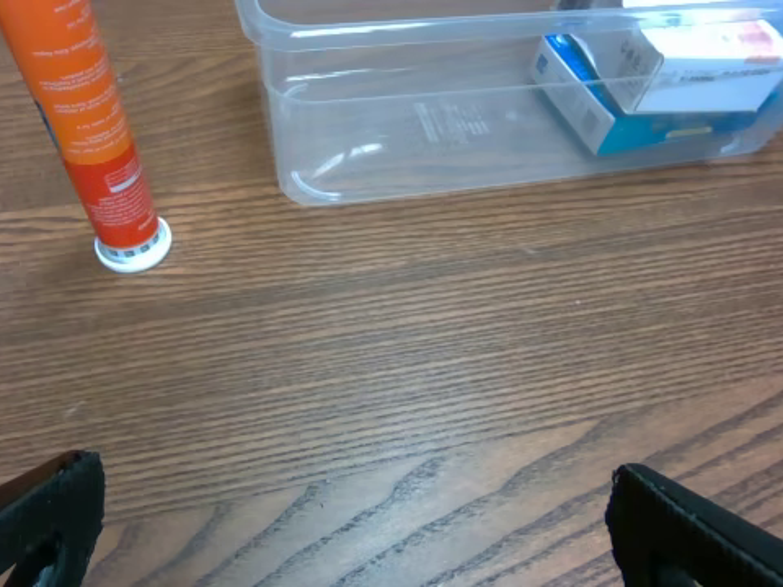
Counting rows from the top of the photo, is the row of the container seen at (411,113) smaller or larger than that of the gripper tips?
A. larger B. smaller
B
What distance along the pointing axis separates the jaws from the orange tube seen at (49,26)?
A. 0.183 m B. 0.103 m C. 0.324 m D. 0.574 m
B
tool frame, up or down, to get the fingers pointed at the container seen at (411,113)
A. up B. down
A
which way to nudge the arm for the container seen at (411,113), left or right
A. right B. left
A
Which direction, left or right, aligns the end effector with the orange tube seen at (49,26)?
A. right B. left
B
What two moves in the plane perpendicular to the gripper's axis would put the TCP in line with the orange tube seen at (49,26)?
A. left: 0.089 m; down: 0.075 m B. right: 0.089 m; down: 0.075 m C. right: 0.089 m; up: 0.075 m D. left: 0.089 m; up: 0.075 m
D
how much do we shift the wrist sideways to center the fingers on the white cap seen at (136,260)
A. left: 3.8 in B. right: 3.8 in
A
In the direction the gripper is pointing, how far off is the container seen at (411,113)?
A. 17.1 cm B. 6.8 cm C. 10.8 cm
A
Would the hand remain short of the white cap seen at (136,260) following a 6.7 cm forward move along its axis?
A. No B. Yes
B
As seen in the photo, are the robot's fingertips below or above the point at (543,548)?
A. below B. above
B
